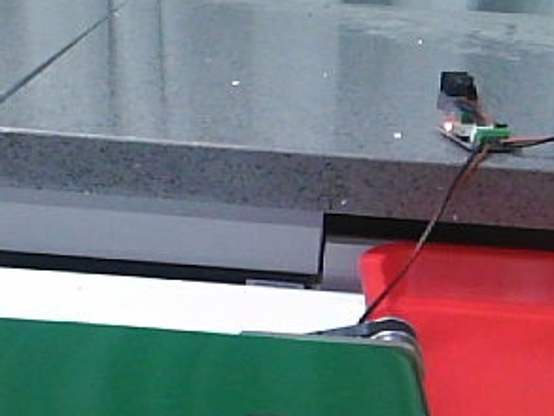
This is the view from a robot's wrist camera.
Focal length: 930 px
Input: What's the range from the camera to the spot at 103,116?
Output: 23.7 inches.
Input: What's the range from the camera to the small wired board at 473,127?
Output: 23.1 inches.
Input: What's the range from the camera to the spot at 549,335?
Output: 22.3 inches.
